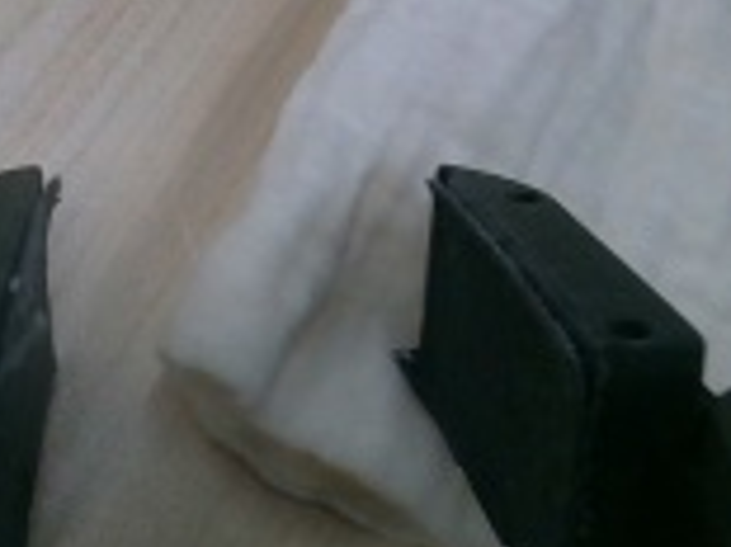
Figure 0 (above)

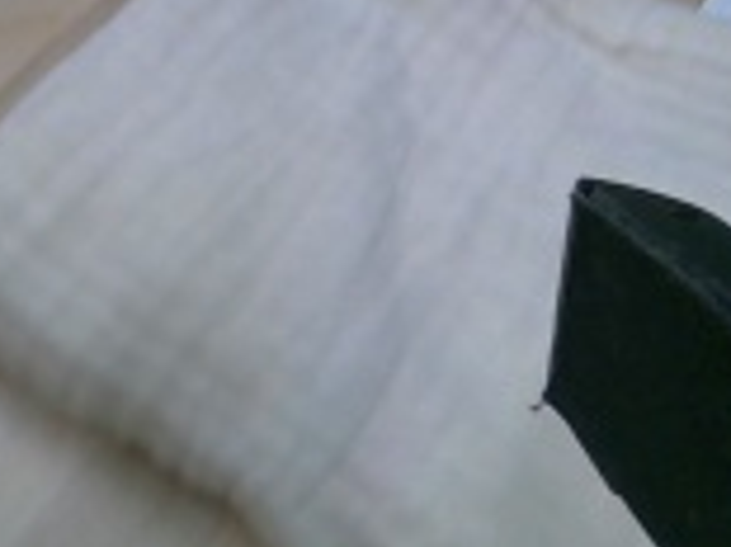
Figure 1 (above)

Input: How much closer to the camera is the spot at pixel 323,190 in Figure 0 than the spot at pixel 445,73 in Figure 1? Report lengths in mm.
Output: 114
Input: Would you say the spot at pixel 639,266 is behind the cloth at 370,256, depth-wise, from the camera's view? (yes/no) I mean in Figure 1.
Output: No
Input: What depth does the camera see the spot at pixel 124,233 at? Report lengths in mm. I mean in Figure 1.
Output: 163
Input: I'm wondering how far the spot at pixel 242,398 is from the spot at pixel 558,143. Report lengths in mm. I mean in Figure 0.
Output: 44
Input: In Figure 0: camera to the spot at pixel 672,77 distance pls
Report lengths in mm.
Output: 133
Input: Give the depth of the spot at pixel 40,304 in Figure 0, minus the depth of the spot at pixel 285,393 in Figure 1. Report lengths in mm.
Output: -80
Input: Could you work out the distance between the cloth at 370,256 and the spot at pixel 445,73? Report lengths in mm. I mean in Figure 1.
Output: 56
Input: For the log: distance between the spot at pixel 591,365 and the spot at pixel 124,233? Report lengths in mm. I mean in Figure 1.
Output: 85
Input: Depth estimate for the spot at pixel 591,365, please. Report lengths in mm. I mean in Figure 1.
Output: 105
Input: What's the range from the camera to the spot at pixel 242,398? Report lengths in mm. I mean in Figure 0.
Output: 107
